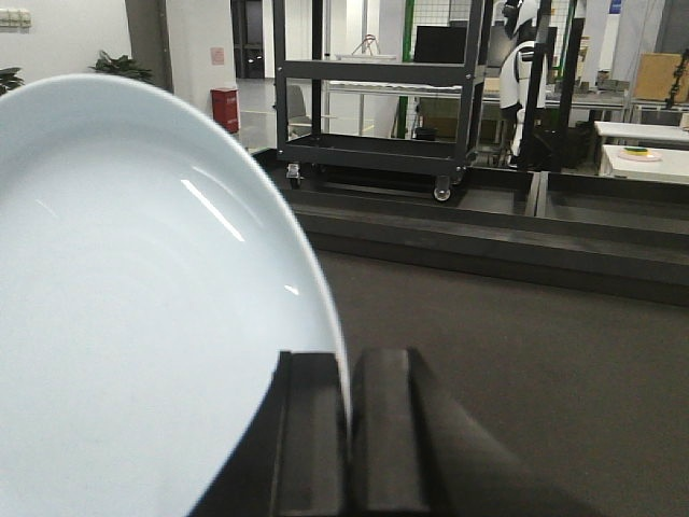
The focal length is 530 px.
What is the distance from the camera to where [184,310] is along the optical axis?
166mm

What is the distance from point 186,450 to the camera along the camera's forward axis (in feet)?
0.52

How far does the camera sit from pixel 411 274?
3.327 ft

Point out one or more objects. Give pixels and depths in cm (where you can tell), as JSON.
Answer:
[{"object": "black wheeled rack", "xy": [371, 108]}, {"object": "plain white plate", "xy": [130, 324], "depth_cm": 16.8}, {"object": "dark mat", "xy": [560, 377], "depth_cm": 72.5}]

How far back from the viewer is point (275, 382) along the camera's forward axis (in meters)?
0.10

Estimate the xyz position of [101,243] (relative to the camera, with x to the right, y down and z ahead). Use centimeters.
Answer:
(-7.9, 0.1, 17.5)

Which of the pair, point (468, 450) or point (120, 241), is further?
point (120, 241)

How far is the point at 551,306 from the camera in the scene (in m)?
0.91

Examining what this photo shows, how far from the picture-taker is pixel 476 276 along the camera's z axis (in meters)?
1.00

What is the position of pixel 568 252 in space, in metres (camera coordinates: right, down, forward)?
(0.394, 0.021, 0.936)

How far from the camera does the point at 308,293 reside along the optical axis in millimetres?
149

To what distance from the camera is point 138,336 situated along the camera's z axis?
0.550ft

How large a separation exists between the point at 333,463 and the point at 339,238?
1.00 meters

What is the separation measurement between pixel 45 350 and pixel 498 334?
0.74 m

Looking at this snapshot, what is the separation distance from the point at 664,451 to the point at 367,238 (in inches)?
23.67

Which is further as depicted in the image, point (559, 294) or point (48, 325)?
point (559, 294)

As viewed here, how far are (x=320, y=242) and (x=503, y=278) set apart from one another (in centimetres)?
36.6

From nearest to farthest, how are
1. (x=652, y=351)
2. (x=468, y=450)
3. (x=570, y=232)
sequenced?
(x=468, y=450) < (x=652, y=351) < (x=570, y=232)
